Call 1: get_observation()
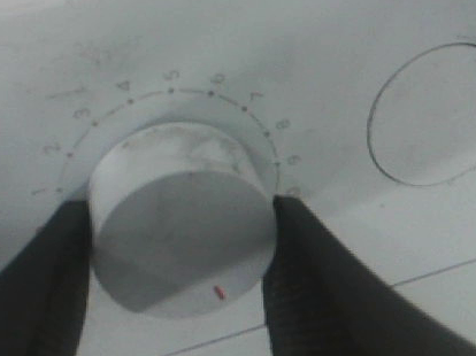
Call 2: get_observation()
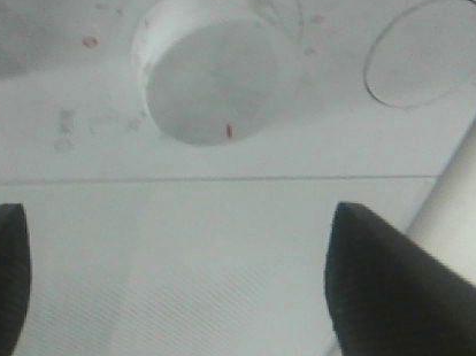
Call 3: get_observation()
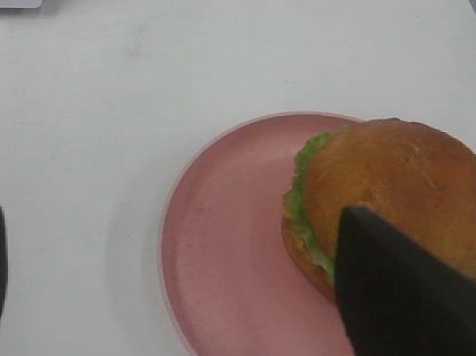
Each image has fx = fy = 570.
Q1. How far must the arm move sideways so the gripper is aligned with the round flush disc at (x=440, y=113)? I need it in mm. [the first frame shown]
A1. Right 60 mm.

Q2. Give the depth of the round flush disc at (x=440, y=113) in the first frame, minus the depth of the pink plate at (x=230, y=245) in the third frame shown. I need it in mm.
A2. -244 mm.

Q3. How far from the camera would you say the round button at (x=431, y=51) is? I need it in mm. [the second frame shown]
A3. About 156 mm.

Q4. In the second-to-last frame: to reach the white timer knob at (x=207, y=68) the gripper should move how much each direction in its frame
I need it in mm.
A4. Right 7 mm, up 34 mm, forward 17 mm.

